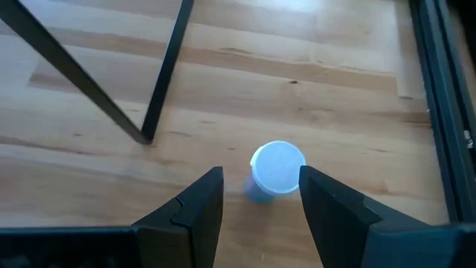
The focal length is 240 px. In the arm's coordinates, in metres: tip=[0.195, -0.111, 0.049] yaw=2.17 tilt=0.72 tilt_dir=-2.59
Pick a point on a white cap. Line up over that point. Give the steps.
White cap: at (277, 167)
Going straight down, the gripper lands at: (264, 177)
Offset right in the picture ≈ 0.006 m
Offset up in the picture ≈ 0.004 m
Picture right, in the arm's axes = (cos(yaw), sin(yaw)) = (cos(2.17), sin(2.17)) = (-0.564, 0.826)
Picture up, in the arm's axes = (-sin(yaw), cos(yaw)) = (-0.826, -0.564)
Move = offset right × picture right + offset up × picture up = 0.006 × (-0.564, 0.826) + 0.004 × (-0.826, -0.564) = (-0.007, 0.003) m
Target = tip + move = (0.195, -0.111) + (-0.007, 0.003) = (0.188, -0.108) m
Length of the move = √((-0.007)² + 0.003²) = 0.008 m
Already lined up (within 0.02 m)? 0.008 < 0.02, so yes
